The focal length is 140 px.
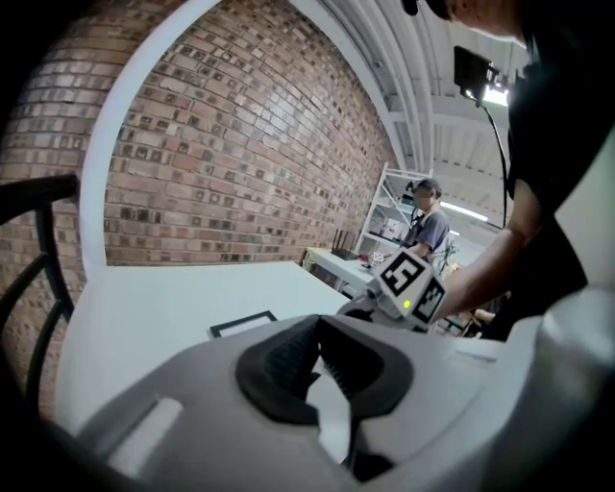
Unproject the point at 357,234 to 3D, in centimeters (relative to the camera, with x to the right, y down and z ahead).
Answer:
(62.3, -12.0, 179.4)

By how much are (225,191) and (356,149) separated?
3.891ft

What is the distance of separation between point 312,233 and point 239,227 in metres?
0.597

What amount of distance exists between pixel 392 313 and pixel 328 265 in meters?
0.887

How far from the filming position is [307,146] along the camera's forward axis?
2.698ft

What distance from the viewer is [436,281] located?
13.3 cm

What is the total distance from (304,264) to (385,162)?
1688 millimetres

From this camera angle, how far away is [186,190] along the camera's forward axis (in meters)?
0.495

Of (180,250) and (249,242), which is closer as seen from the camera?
(180,250)

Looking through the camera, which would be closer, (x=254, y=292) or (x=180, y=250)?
(x=254, y=292)

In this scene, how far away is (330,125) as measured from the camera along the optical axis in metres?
0.862

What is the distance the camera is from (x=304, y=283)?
1.898 ft

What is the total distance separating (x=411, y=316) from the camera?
129 millimetres

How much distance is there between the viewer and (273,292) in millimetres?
450

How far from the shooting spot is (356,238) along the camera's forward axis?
1789 mm

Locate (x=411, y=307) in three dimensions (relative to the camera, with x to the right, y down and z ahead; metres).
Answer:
(0.109, 0.068, 0.128)

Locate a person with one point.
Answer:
(428, 225)
